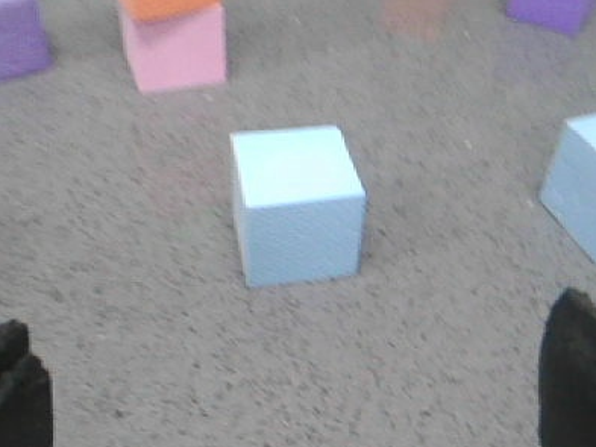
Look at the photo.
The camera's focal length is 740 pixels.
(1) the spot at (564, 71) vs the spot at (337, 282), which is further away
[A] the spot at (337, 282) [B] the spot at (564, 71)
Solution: [B] the spot at (564, 71)
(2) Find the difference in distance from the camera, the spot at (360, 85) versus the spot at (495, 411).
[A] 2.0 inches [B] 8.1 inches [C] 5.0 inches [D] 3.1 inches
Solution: [B] 8.1 inches
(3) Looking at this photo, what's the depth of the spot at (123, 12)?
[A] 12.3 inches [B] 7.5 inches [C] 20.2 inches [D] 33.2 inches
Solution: [C] 20.2 inches
